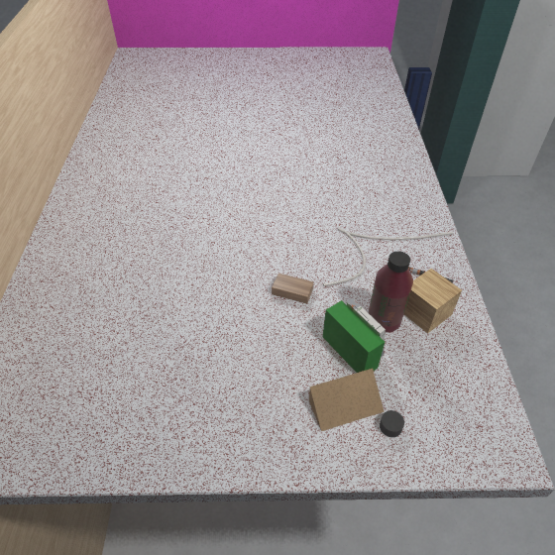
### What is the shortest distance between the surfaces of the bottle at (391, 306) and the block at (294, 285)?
~10 cm

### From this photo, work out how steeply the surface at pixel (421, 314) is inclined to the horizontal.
~90 degrees

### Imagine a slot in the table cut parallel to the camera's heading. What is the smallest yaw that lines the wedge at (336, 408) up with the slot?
~71 degrees

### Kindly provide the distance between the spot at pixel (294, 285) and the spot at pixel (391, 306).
~17 cm

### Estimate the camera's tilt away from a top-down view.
~43 degrees

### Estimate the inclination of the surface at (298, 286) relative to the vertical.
~90 degrees

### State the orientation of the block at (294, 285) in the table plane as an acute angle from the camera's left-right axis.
~19 degrees

